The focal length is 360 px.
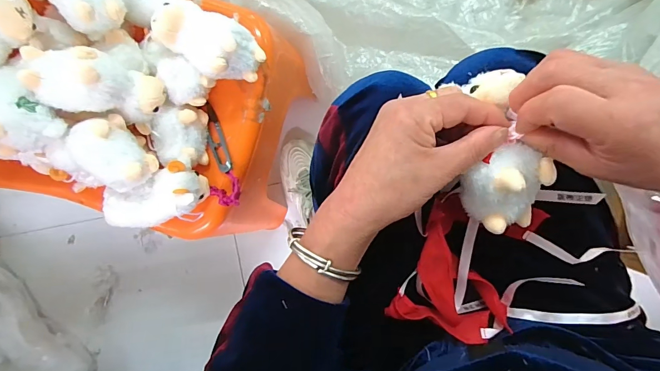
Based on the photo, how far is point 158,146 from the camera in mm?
437

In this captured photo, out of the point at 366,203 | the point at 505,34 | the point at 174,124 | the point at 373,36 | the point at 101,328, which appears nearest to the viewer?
the point at 366,203

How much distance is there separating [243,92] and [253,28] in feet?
0.278

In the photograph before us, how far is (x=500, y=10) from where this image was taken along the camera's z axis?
0.748 m

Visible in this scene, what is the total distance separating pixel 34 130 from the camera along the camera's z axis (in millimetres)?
358

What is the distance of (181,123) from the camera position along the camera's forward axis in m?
0.437

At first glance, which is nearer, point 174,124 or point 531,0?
point 174,124

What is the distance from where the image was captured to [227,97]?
0.471 m

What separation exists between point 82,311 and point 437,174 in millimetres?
904

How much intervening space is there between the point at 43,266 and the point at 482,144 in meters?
0.971

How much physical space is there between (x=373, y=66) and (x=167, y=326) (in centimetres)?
76.5

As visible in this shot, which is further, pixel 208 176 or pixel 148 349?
pixel 148 349

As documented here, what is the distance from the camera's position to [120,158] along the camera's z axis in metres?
0.374

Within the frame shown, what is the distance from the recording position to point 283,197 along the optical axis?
31.18 inches

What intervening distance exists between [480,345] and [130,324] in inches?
32.43

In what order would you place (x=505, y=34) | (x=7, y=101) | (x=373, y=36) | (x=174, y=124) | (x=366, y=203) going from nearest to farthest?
(x=366, y=203)
(x=7, y=101)
(x=174, y=124)
(x=373, y=36)
(x=505, y=34)

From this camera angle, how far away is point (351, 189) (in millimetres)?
261

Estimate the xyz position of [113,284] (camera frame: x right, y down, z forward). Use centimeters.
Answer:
(-50.6, 23.0, 83.3)

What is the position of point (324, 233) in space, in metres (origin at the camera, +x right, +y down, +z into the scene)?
(-0.004, 0.036, 0.267)

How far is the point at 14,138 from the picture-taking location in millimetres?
351

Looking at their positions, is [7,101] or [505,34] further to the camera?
[505,34]

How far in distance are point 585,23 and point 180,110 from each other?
773 mm

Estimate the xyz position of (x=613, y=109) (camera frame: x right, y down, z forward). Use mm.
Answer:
(163, -44, 208)
